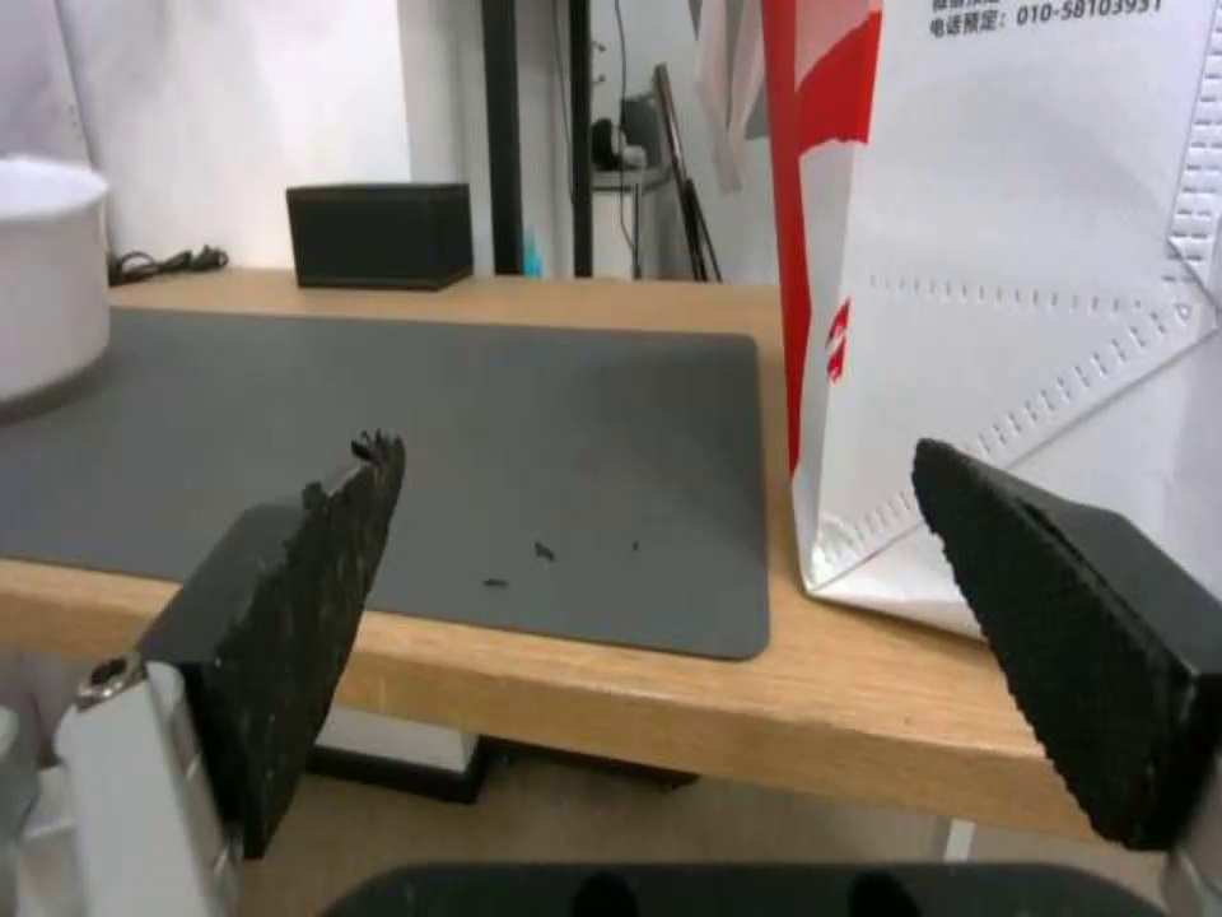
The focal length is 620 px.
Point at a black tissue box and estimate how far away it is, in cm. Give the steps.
Pixel: (371, 237)
Edges: (292, 236), (471, 236)
Span in the image = 471 - 292 = 179 px
True span: about 22.8 cm
Depth = focal length * true span / span in the image = 620 * 22.8 / 179 = 79.0 cm
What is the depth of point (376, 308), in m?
0.716
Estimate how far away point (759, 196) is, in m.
2.874
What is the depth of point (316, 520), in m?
0.094
